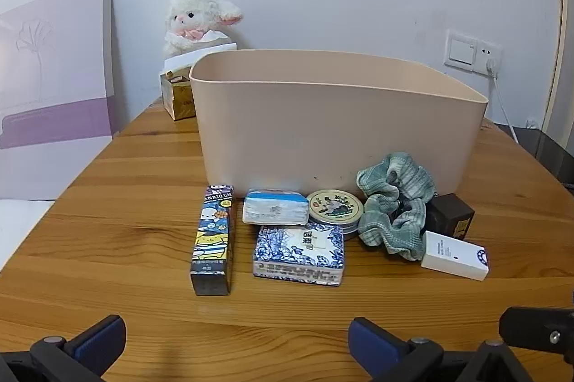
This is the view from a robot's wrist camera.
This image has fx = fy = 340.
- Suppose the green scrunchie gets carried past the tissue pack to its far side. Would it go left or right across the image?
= left
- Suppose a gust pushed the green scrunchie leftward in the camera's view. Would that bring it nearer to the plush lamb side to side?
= yes
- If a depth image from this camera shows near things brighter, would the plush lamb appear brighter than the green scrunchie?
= no
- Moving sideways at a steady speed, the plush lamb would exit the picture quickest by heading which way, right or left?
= left
